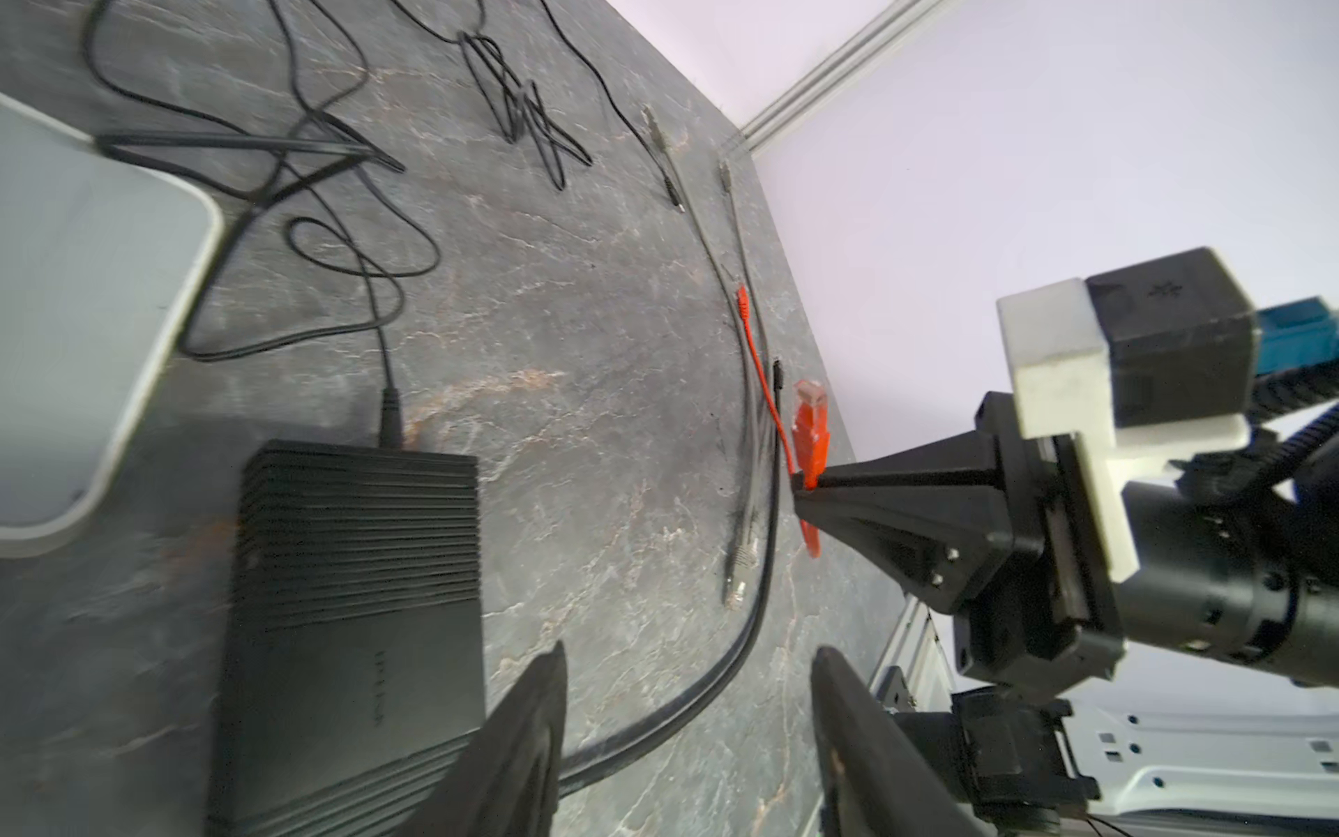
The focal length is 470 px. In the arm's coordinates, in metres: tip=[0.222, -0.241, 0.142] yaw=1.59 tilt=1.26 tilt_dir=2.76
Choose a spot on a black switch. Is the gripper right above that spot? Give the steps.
Black switch: pixel (355, 580)
Going straight down, the gripper lands at: (424, 715)
Error right in the picture ≈ -0.031 m
Error up in the picture ≈ 0.032 m
Picture right, in the arm's axes = (cos(yaw), sin(yaw)) = (cos(1.59), sin(1.59)) = (-0.019, 1.000)
Picture up, in the arm's axes = (-sin(yaw), cos(yaw)) = (-1.000, -0.019)
Move = error right × picture right + error up × picture up = -0.031 × (-0.019, 1.000) + 0.032 × (-1.000, -0.019) = (-0.031, -0.032) m
Goal = tip + move = (0.222, -0.241) + (-0.031, -0.032) = (0.191, -0.273) m
Length of the move = √((-0.031)² + (-0.032)²) = 0.045 m
Lined up (within 0.02 m)? 0.045 ≥ 0.02, so no
